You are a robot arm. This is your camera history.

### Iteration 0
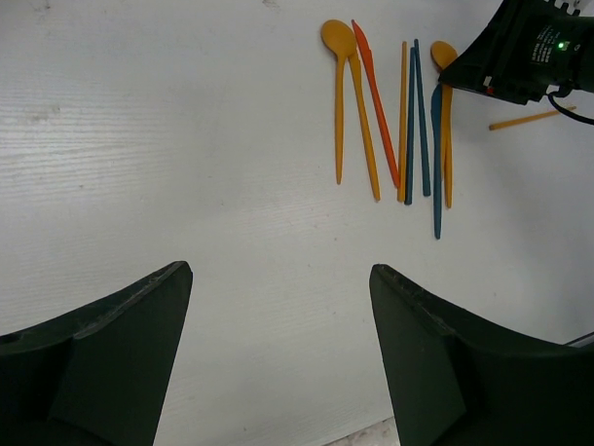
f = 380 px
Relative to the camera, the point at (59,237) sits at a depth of 287 millimetres.
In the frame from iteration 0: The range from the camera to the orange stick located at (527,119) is 519 millimetres.

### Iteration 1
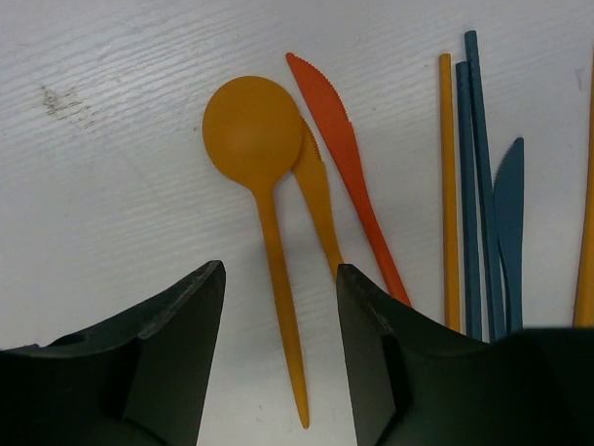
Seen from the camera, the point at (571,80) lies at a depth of 162 millimetres.
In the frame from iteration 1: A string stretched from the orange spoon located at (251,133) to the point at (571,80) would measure 138 millimetres.

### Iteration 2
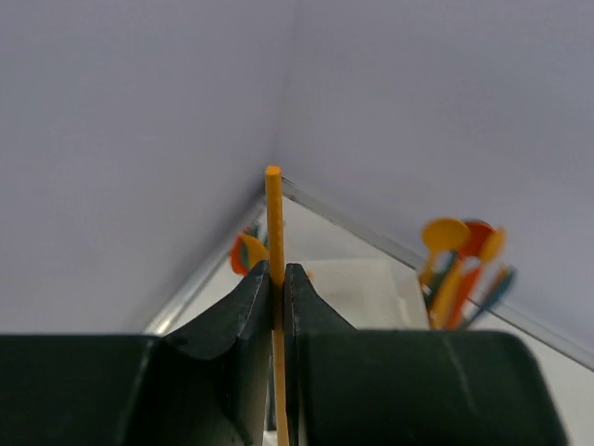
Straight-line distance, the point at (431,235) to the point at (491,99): 145 millimetres.
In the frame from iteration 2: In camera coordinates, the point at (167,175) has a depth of 338 millimetres.
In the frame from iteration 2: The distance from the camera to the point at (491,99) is 365 millimetres.
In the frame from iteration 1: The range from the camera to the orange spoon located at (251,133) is 155 millimetres.
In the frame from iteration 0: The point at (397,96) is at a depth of 431 millimetres.
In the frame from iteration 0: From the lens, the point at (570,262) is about 531 millimetres away.
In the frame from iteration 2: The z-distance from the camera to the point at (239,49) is 336 millimetres.
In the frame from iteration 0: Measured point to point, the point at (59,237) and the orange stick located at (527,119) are 569 millimetres apart.
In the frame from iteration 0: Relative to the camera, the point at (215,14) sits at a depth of 352 millimetres.
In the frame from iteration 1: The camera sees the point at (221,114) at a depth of 155 millimetres.
